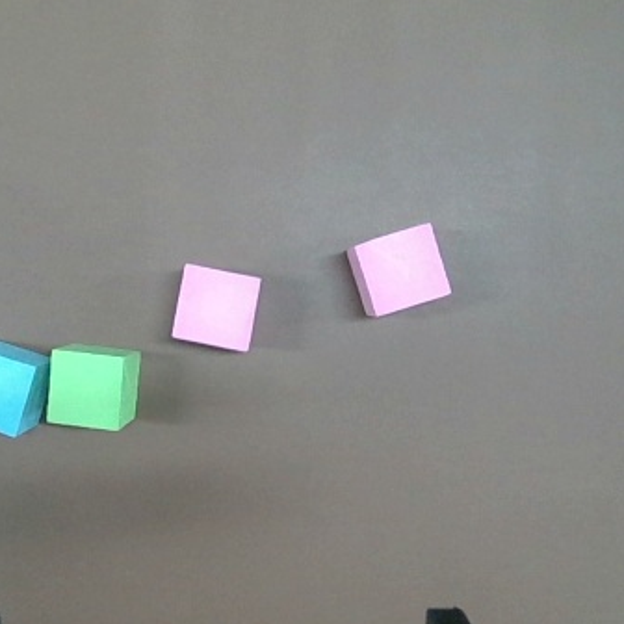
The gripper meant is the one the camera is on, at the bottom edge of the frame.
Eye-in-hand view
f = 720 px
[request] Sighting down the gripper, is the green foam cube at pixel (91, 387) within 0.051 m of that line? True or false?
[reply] False
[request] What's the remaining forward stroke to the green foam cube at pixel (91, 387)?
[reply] 0.411 m
